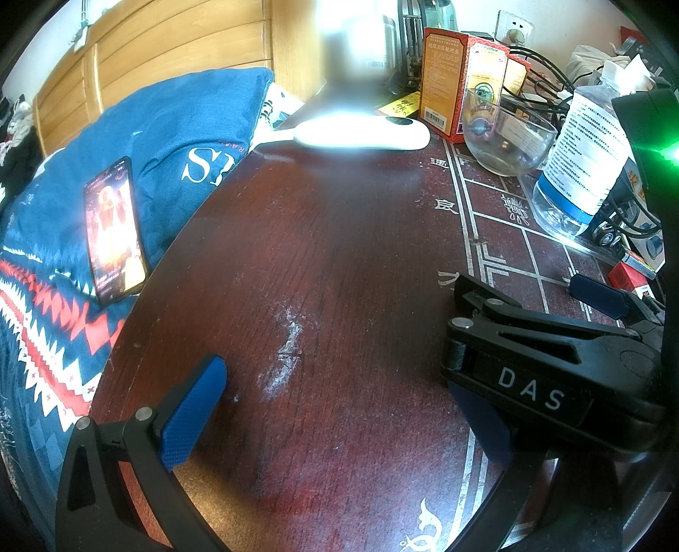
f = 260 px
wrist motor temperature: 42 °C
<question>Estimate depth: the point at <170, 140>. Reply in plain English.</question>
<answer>The distance from the camera to the point at <170, 140> is 0.38 m.</answer>
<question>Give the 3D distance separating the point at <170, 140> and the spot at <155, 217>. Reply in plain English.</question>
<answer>The distance of the point at <170, 140> from the spot at <155, 217> is about 0.18 m.</answer>
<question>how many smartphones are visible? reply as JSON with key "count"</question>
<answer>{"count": 1}</answer>
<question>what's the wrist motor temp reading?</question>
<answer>42 °C</answer>
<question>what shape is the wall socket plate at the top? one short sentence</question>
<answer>The wall socket plate is roughly square.</answer>
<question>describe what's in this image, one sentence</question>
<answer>A gripper with blue pads is over a dark wooden table holding a lit white lamp, a clear glass and a labelled bottle, next to a bed with blue bedding and a phone on it.</answer>
